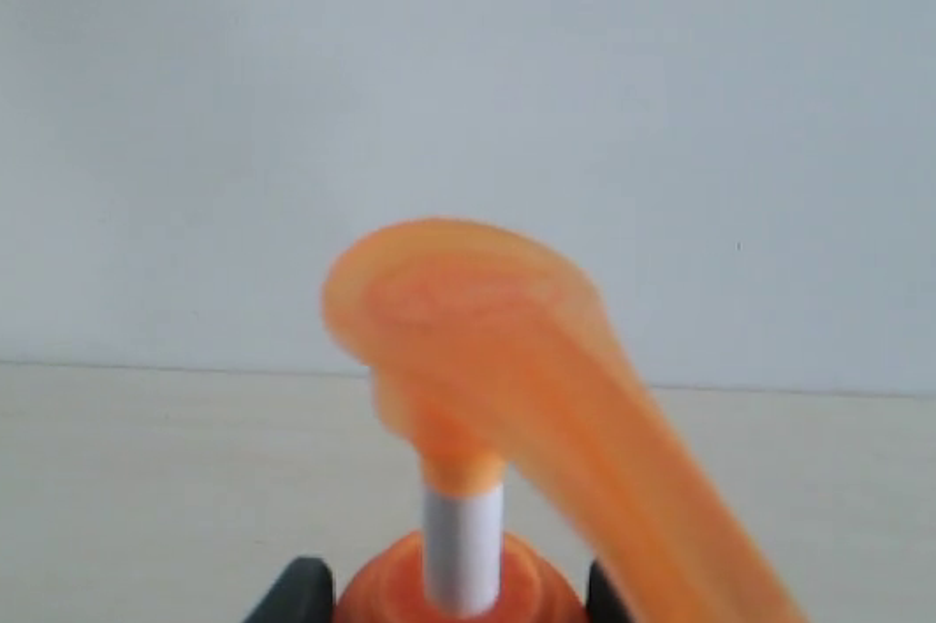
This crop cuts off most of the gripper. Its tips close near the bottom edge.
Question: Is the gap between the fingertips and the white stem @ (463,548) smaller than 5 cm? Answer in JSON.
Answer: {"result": true}

